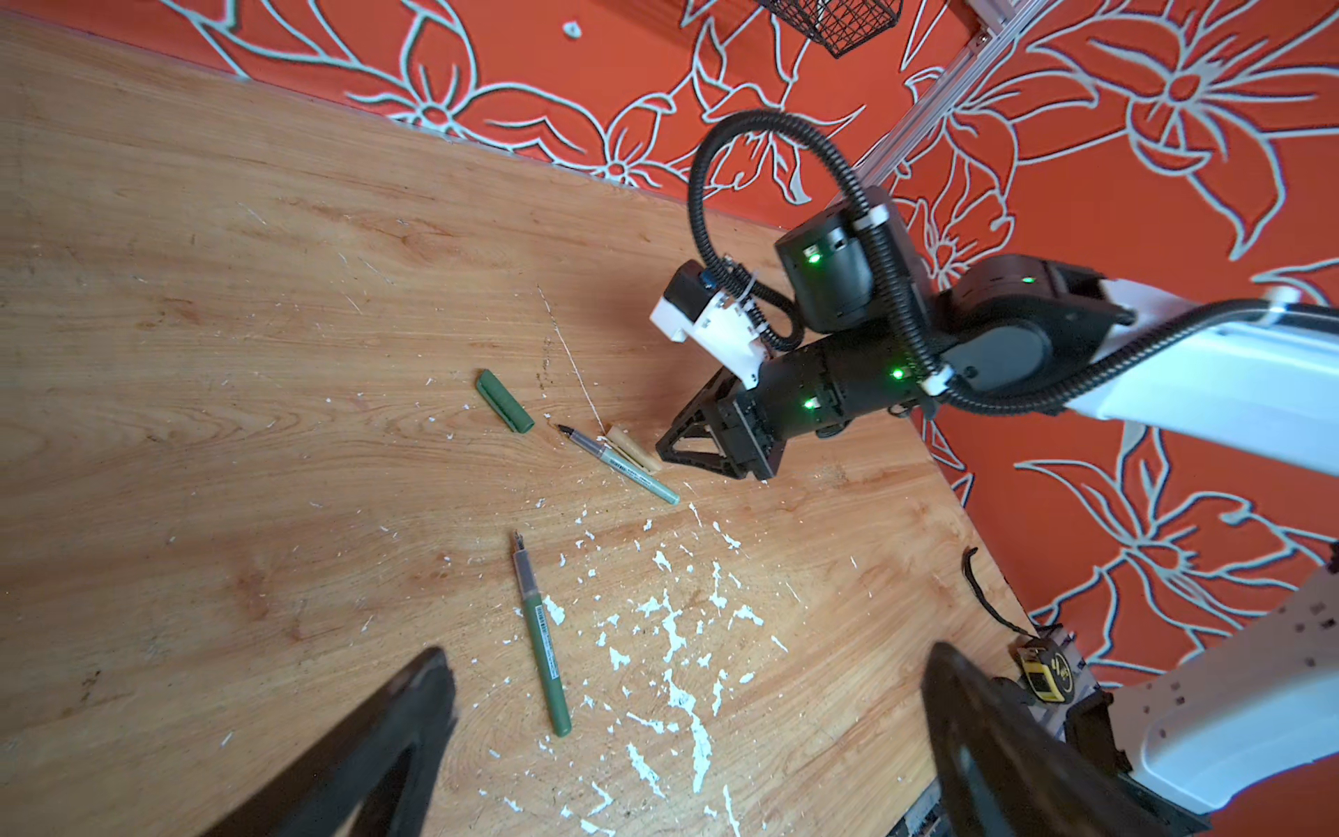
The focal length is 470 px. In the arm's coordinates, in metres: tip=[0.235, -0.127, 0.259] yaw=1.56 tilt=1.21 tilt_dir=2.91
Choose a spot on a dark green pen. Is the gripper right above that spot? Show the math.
Dark green pen: at (537, 623)
Going straight down, the gripper lands at: (454, 757)
Error right in the picture ≈ 0.031 m
Error up in the picture ≈ 0.068 m
Picture right, in the arm's axes = (cos(yaw), sin(yaw)) = (cos(1.56), sin(1.56)) = (0.011, 1.000)
Picture up, in the arm's axes = (-sin(yaw), cos(yaw)) = (-1.000, 0.011)
Move = error right × picture right + error up × picture up = 0.031 × (0.011, 1.000) + 0.068 × (-1.000, 0.011) = (-0.068, 0.032) m
New position = tip + move = (0.235, -0.127) + (-0.068, 0.032) = (0.167, -0.095) m
Distance to move = √((-0.068)² + 0.032²) = 0.075 m
Lined up (within 0.02 m)? 0.075 ≥ 0.02, so no
